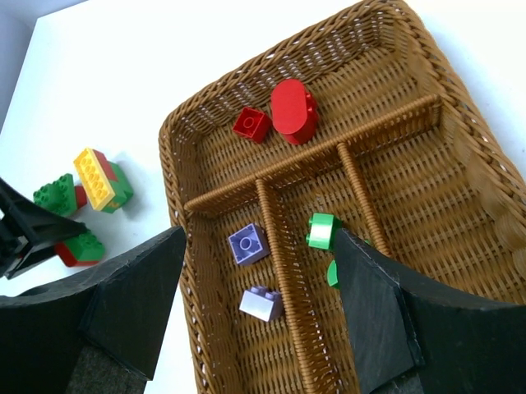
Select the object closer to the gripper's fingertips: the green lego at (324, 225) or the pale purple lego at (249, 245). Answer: the green lego
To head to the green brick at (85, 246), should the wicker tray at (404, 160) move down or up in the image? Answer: down
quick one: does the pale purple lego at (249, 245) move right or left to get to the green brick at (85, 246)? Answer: left
